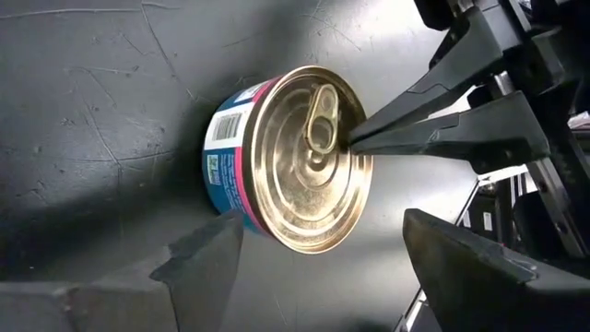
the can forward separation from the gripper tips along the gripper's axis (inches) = 1
